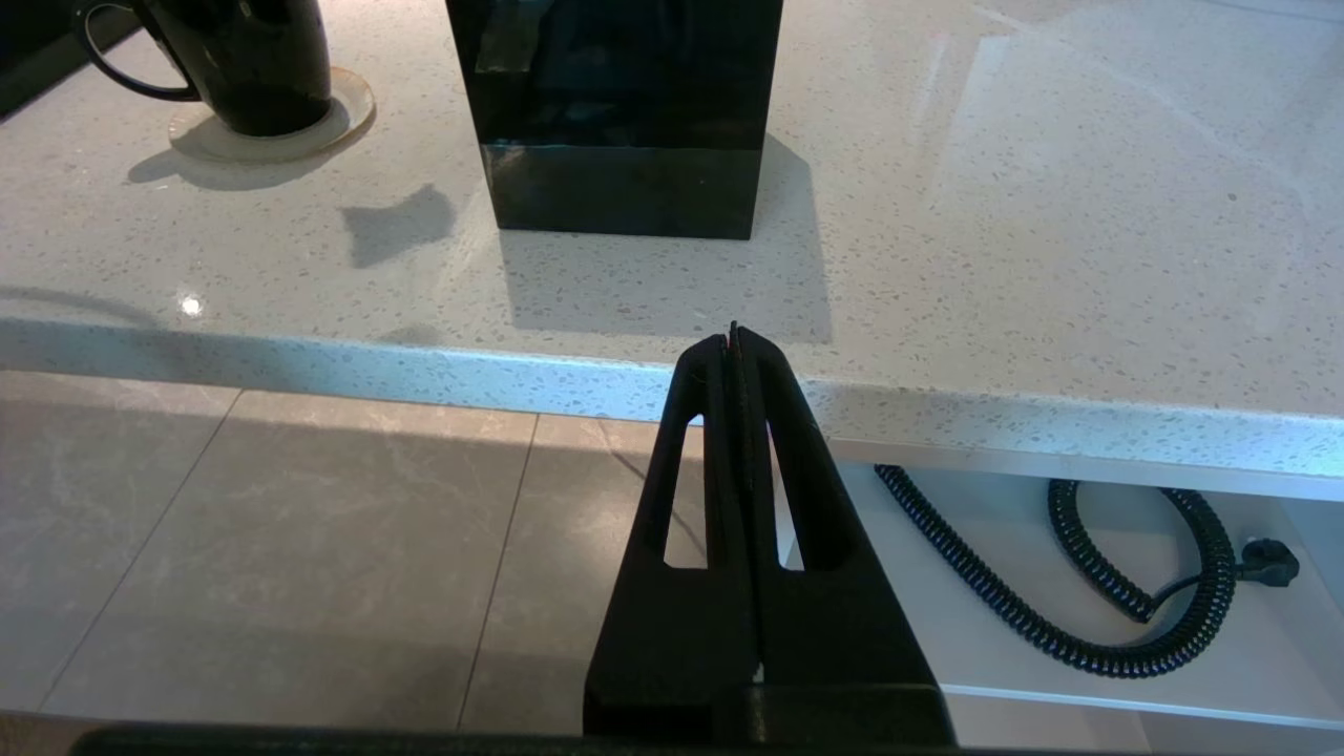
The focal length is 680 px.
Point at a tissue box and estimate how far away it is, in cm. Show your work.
Location: (621, 116)
Endpoints: (473, 120), (767, 120)
Size in the image = 767 - 473 = 294 px
Actual size: about 12.4 cm
Distance = focal length * actual size / size in the image = 680 * 12.4 / 294 = 28.7 cm
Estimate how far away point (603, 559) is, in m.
1.154
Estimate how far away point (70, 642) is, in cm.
106.7
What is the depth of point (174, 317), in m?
0.308
